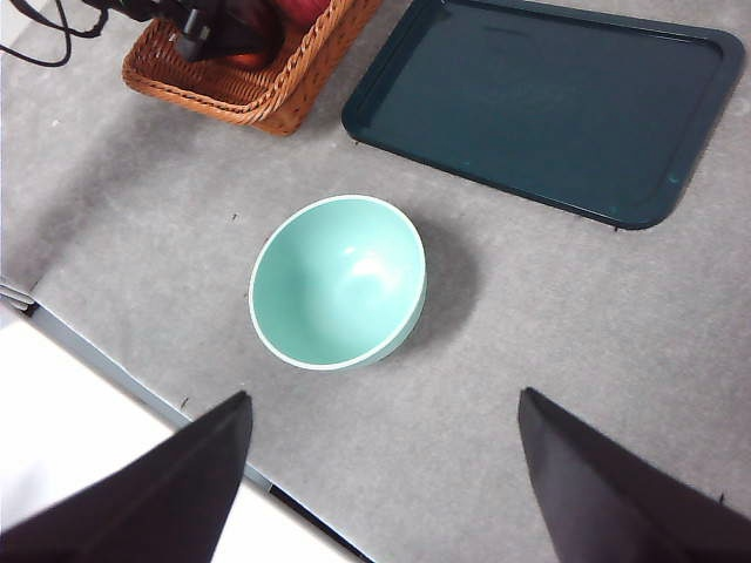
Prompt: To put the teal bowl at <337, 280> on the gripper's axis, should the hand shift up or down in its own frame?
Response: Down

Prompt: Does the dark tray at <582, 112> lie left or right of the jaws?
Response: Right

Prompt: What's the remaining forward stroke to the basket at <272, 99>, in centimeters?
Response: 32.6 centimeters

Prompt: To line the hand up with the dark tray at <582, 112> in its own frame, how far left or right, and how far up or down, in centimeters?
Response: Right 14.2 centimeters, up 4.7 centimeters

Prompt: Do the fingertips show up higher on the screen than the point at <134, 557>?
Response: Yes

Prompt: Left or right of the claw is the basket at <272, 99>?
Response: Left

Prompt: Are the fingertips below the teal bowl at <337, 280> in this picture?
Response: Yes

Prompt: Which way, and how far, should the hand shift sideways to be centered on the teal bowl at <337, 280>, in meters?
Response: Left 0.036 meters

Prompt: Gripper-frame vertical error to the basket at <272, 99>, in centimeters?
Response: Up 5.4 centimeters

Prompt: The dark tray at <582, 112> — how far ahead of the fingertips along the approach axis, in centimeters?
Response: 29.6 centimeters

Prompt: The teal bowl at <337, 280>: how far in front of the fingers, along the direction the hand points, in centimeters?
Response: 26.2 centimeters

